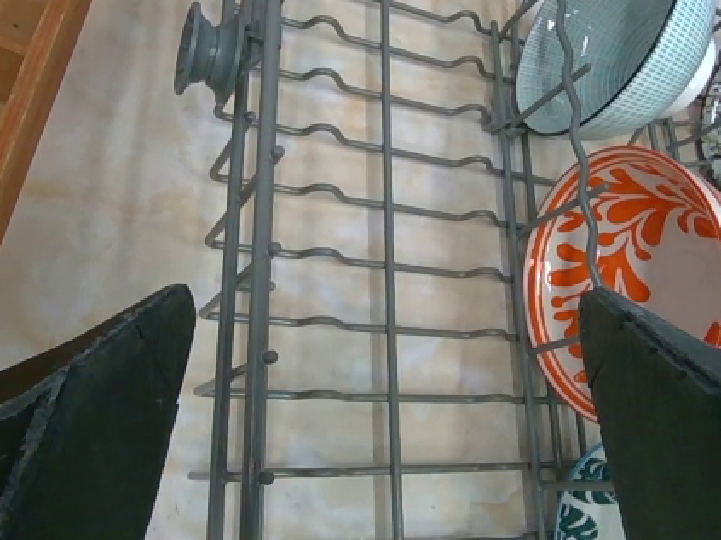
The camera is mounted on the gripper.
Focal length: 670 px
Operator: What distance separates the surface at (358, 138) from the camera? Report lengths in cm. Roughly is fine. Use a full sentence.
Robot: The camera sees the surface at (358, 138) at a depth of 32 centimeters.
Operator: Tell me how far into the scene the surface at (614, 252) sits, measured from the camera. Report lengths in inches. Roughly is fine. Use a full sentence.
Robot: Looking through the camera, the surface at (614, 252) is about 12 inches away.
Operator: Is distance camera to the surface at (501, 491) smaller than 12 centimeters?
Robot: No
